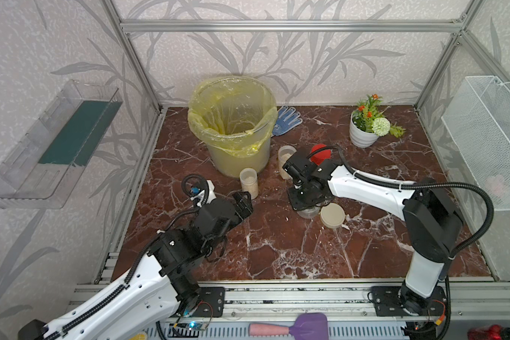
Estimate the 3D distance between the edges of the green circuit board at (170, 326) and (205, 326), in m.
0.09
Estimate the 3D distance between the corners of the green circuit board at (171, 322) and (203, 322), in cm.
8.0
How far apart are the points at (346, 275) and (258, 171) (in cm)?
43.2
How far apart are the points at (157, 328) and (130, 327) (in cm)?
20.1
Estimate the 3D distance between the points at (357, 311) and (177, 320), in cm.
47.6
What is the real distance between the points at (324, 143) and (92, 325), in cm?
86.5
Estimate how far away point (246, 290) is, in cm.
78.1
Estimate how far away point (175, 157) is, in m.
1.06
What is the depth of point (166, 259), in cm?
51.7
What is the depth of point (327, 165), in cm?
65.8
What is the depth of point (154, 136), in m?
1.16
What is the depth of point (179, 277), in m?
0.54
